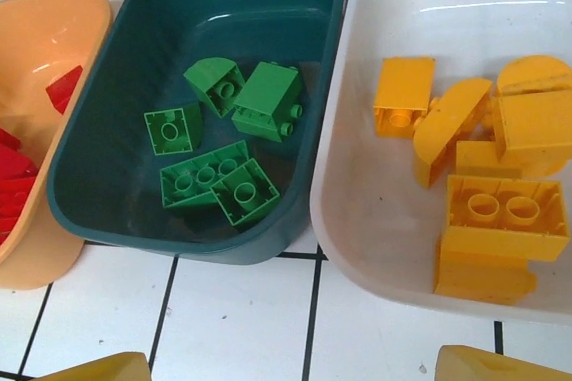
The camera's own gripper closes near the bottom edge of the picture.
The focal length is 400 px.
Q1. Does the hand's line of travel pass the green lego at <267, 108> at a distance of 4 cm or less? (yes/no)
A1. Yes.

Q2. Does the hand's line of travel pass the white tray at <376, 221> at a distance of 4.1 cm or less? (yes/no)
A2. No.

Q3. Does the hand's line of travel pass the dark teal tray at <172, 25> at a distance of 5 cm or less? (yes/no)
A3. No.

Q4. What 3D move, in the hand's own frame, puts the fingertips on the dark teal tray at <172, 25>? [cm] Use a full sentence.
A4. In the gripper frame, the offset from the fingertips to the dark teal tray at <172, 25> is 9.3 cm to the left, 7.5 cm up and 29.2 cm forward.

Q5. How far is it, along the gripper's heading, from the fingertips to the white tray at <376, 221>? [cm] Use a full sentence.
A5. Projected onto the approach axis, the distance from the fingertips to the white tray at <376, 221> comes to 14.9 cm.

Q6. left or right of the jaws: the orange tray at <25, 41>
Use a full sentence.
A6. To bring the tool in line with the orange tray at <25, 41>, nudge it left.

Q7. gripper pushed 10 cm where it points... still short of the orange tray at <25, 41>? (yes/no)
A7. Yes.

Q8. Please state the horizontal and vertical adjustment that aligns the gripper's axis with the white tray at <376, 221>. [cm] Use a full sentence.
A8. In the tool frame, pointing the fingers straight at the white tray at <376, 221> calls for a shift of 5.5 cm to the right and 3.3 cm down.

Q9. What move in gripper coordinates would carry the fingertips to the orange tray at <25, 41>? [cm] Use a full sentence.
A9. In the gripper frame, the offset from the fingertips to the orange tray at <25, 41> is 23.8 cm to the left, 6.3 cm up and 32.6 cm forward.

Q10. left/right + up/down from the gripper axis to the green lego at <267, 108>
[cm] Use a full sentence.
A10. In gripper coordinates, pointing the fingers straight at the green lego at <267, 108> calls for a shift of 1.2 cm to the left and 2.6 cm up.

